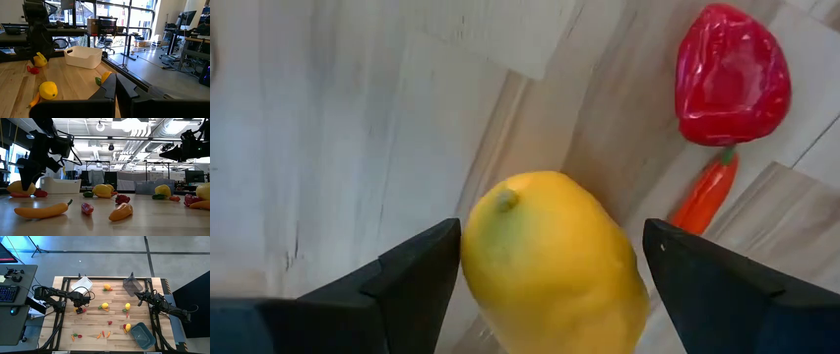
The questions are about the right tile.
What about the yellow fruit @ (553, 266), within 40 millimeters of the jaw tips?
yes
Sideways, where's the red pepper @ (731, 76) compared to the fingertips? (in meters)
0.05 to the right
